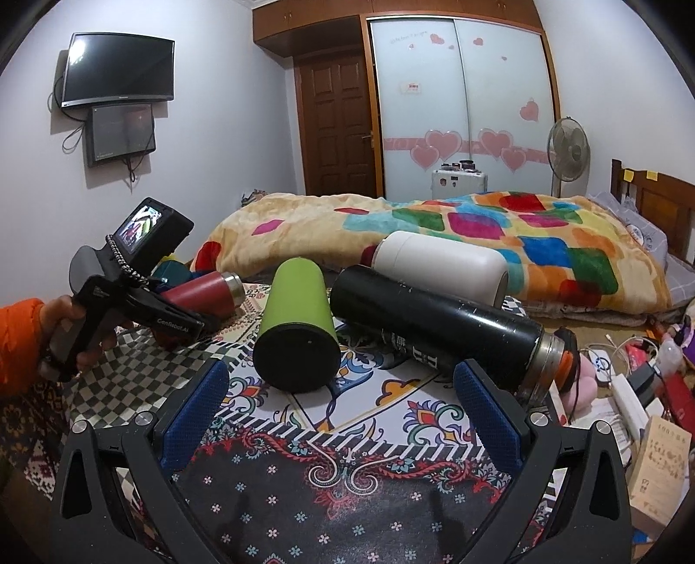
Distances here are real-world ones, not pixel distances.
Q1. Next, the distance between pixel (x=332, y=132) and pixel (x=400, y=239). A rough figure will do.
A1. Straight line: 2663mm.

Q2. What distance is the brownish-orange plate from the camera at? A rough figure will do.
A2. This image doesn't seem to have a brownish-orange plate in it.

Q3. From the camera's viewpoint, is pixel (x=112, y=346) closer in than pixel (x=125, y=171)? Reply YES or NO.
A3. YES

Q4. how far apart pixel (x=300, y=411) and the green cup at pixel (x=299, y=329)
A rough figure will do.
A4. That's roughly 63mm.

